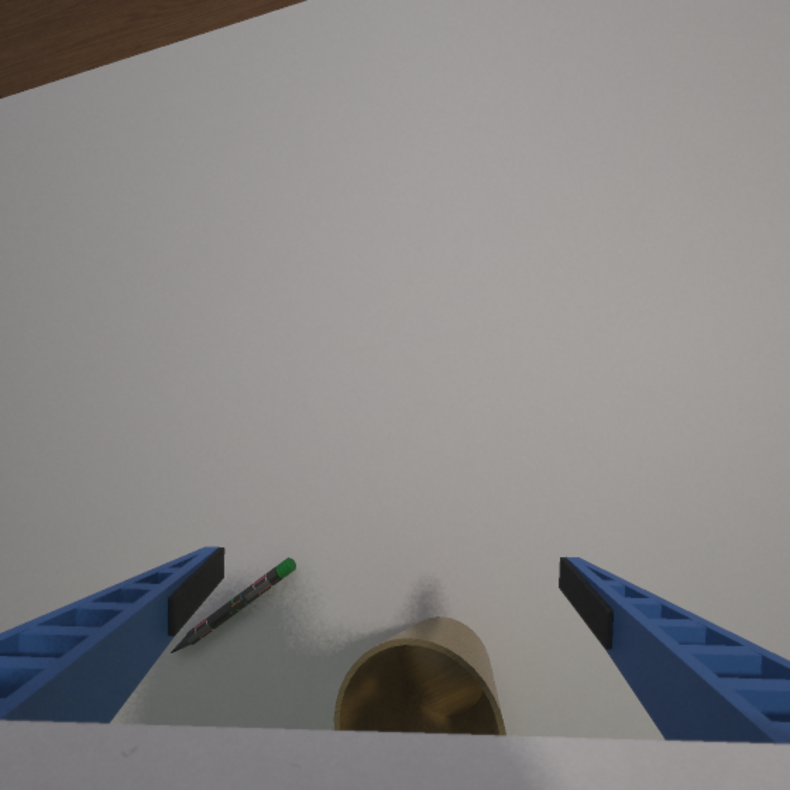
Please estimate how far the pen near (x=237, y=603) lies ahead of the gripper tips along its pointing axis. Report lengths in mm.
Close to 175 mm.
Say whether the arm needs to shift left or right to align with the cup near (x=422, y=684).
That's right.
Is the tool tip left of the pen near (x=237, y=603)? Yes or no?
no
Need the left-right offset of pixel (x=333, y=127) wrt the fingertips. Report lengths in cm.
It's 4.9 cm left.
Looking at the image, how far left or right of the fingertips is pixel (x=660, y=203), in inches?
My estimate is 6.7 in right.
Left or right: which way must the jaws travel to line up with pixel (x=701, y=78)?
Right, no doubt.
